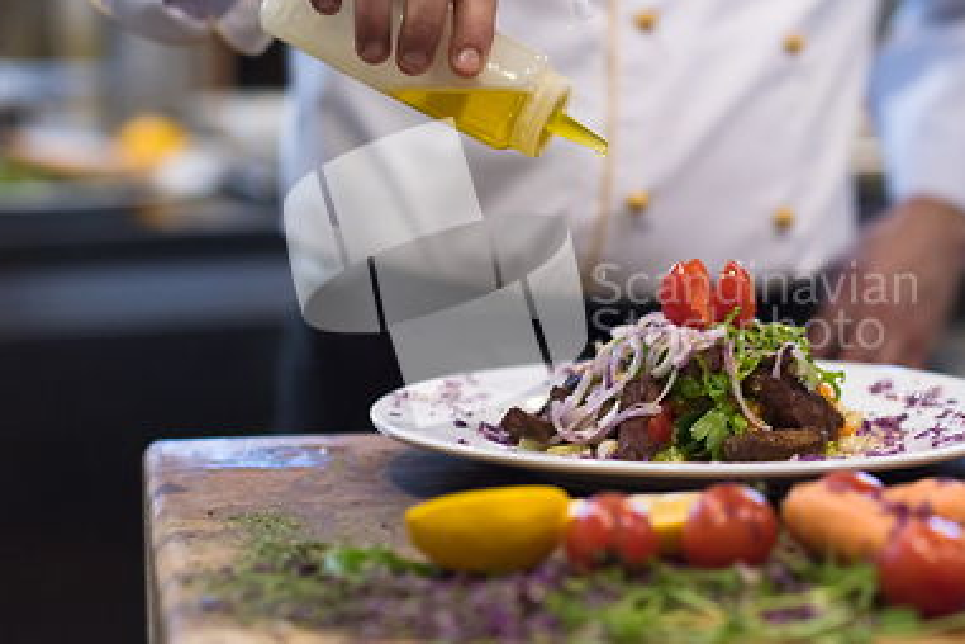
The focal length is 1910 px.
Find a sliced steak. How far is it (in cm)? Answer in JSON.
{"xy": [773, 444], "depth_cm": 84.2}
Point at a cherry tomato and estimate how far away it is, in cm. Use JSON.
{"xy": [611, 533], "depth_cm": 72.4}
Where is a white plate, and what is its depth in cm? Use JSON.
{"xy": [872, 391], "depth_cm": 102.2}
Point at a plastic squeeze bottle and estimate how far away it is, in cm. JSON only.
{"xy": [436, 92], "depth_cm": 88.3}
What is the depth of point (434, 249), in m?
1.21
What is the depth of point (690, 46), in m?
1.24
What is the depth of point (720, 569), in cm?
73.1
